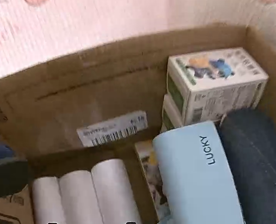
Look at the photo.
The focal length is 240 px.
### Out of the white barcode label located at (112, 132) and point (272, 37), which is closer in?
point (272, 37)

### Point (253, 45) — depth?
22.5 centimetres

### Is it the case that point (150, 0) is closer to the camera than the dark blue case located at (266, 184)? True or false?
false

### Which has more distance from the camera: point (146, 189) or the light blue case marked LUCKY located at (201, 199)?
point (146, 189)

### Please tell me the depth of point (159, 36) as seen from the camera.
20.6 centimetres

